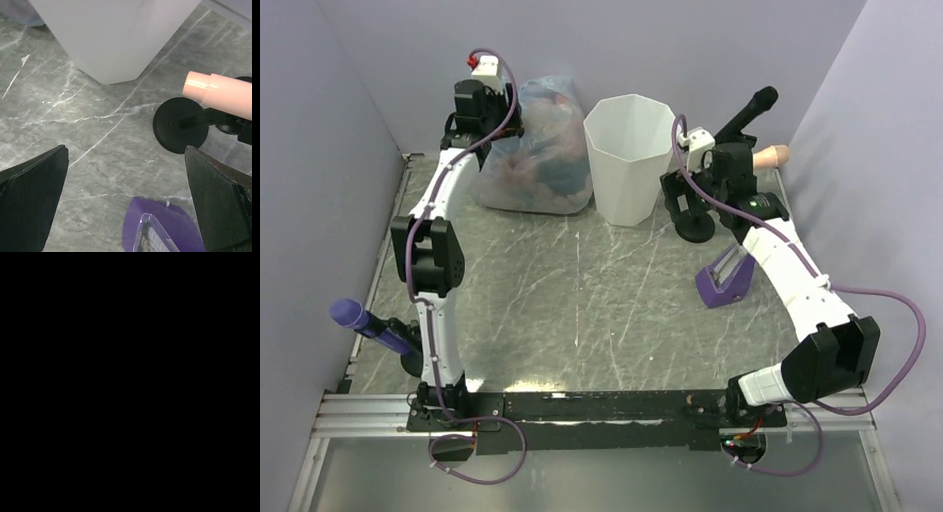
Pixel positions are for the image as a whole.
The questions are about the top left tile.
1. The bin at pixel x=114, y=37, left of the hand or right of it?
Left.
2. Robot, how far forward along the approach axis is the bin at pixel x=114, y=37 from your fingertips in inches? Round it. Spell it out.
Four inches.
